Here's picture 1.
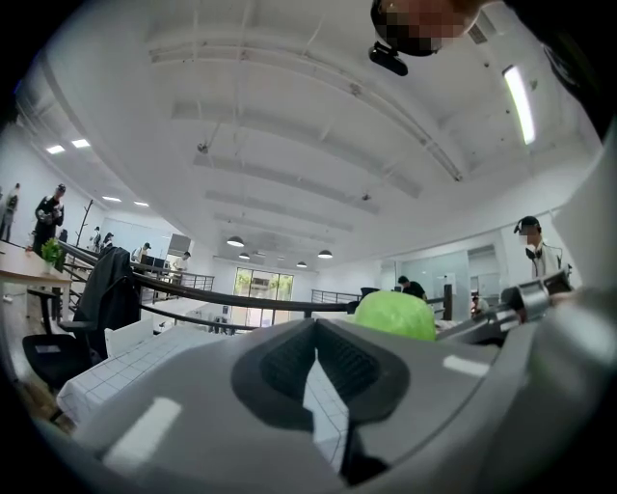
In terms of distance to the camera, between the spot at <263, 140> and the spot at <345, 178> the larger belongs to the spot at <345, 178>.
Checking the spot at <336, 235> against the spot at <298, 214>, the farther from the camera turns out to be the spot at <336, 235>.
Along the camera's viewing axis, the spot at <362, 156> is 2.6 m out.
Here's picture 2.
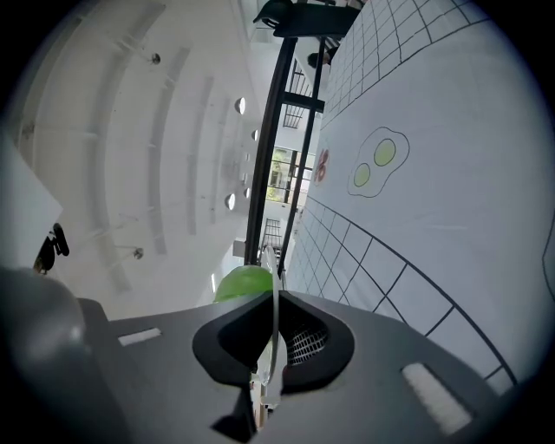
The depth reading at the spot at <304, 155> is 0.6 m.
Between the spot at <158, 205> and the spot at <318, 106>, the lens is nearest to the spot at <318, 106>.
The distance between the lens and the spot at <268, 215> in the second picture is 6.4 m.
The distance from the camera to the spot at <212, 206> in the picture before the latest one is 4.2 m.
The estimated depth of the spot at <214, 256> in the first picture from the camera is 5.7 m.
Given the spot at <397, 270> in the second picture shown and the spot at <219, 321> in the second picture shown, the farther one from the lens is the spot at <397, 270> in the second picture shown.
